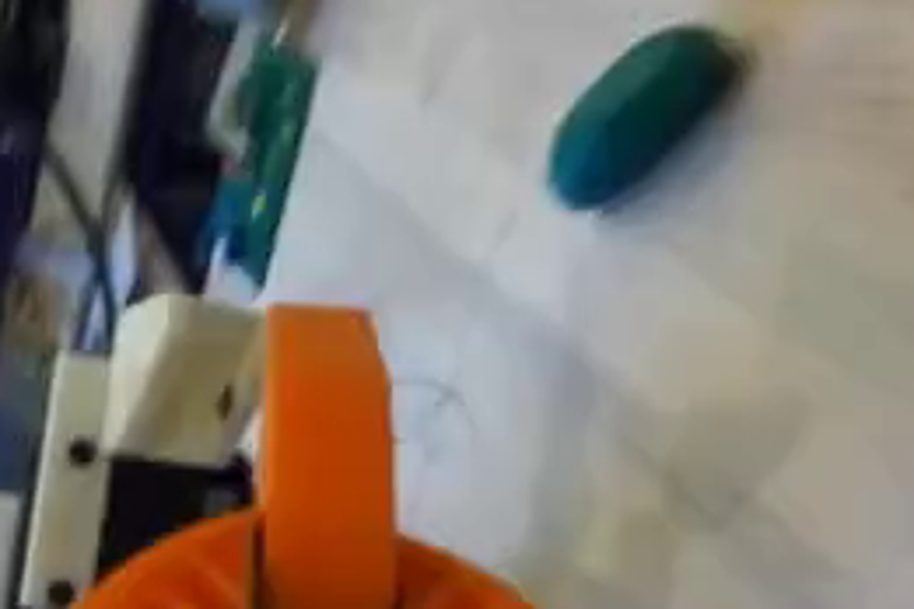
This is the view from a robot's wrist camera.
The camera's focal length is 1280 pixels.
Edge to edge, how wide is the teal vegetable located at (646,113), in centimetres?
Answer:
about 3.7 centimetres
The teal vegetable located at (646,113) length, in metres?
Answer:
about 0.083 metres
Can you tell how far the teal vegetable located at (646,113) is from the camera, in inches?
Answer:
about 16.4 inches
